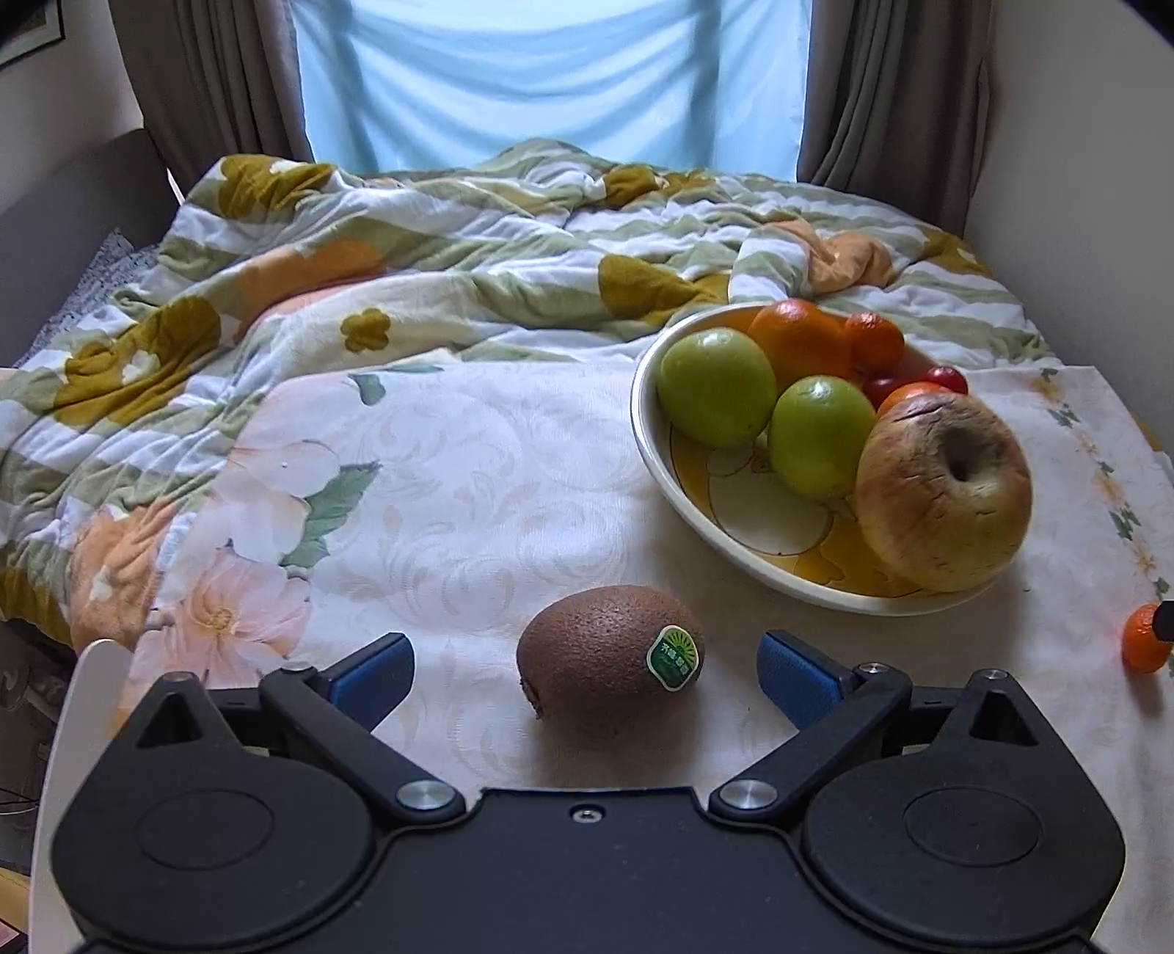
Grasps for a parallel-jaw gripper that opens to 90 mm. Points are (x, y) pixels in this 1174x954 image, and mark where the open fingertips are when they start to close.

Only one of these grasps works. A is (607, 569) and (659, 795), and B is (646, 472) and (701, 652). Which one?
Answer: A

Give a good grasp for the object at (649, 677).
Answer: [[569, 579], [655, 790]]

